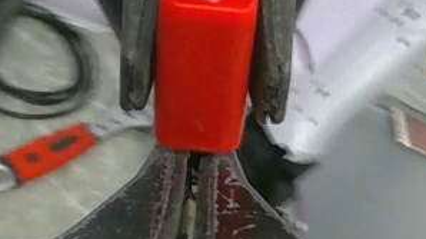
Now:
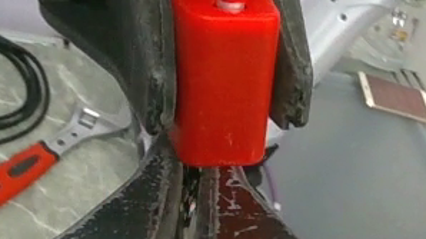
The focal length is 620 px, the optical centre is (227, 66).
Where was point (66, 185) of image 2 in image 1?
[101, 169]
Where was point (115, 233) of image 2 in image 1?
on the gripper
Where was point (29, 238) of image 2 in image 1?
[58, 216]
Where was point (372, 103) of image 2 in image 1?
[405, 141]
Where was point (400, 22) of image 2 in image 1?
out of view
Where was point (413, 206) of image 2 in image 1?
out of view
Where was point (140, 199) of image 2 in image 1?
on the gripper
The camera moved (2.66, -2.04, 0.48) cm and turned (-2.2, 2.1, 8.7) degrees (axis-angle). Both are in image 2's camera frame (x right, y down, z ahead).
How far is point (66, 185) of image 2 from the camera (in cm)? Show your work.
In image 1: (101, 169)
Lens distortion: small
With the camera's turn undone = (101, 169) rotated by (2.2, -2.1, -8.7) degrees = (93, 165)
Disparity in x = 93 − 66 = 27 px
Pixels from centre = 93 − 227 = -134 px
Depth = (focal length × move right − pixels from centre × move ahead) / disparity = (620 × 2.66 − (-134) × 0.48) / 27 = (1649.2 − (-64.32)) / 27 = 1713.52 / 27 = 63.5 cm
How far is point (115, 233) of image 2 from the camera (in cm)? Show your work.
In image 1: it moves with the camera, so can't triangulate
Estimated depth ≈ 8.3 cm
